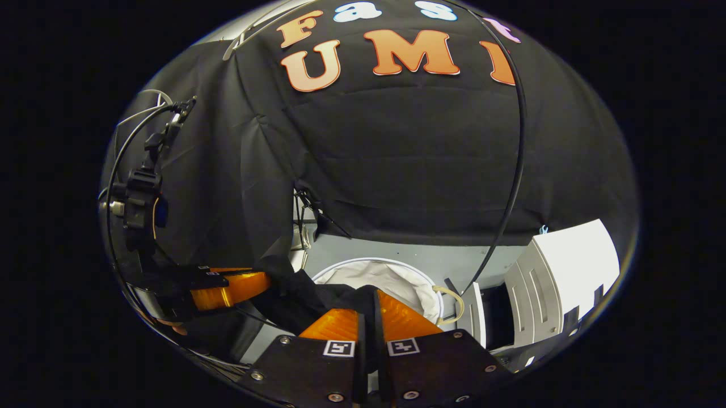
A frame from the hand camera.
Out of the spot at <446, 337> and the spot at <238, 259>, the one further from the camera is the spot at <238, 259>.
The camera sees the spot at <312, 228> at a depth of 1.23 m.
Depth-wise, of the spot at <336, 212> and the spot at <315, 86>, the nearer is the spot at <315, 86>.
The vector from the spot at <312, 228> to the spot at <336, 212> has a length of 0.28 m.
